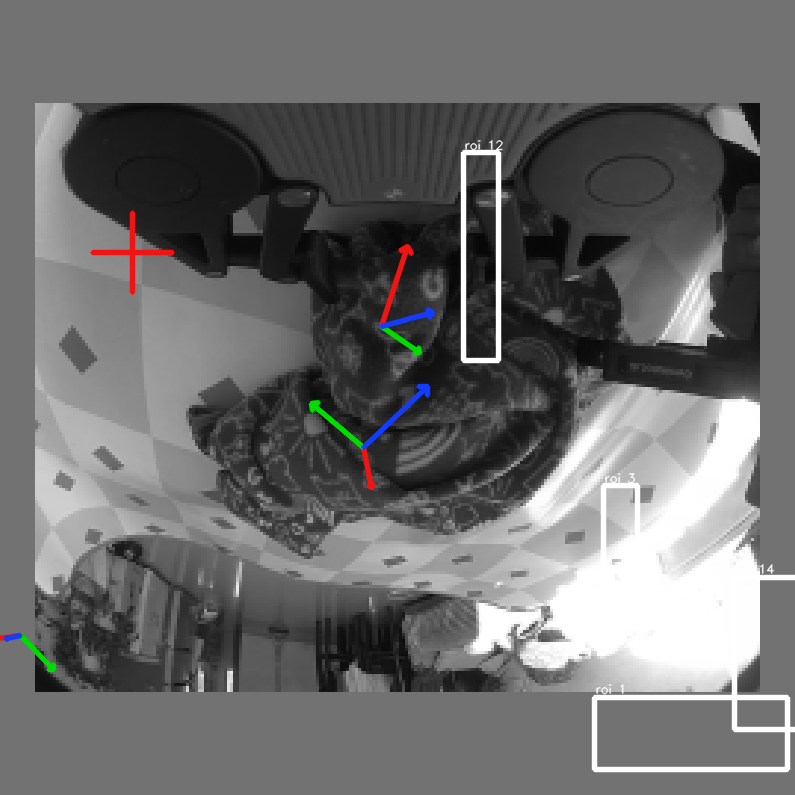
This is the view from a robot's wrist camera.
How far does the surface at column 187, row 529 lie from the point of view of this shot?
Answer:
About 55.4 cm.
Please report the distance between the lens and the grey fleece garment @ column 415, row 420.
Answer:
About 15.7 cm.
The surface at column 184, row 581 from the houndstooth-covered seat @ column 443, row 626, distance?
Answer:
About 192.9 cm.
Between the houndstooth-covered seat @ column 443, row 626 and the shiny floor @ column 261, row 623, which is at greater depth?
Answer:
The shiny floor.
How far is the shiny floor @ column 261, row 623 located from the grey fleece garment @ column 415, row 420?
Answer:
About 426.5 cm.
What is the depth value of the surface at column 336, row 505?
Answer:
About 19.3 cm.
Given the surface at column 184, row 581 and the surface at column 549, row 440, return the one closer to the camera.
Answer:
The surface at column 549, row 440.
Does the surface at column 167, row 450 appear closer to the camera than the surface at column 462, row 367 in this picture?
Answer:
No.
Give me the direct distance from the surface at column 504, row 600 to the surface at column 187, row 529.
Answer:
About 85.1 cm.
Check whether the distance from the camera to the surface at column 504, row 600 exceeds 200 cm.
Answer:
No.
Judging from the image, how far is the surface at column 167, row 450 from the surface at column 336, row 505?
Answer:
About 24.7 cm.
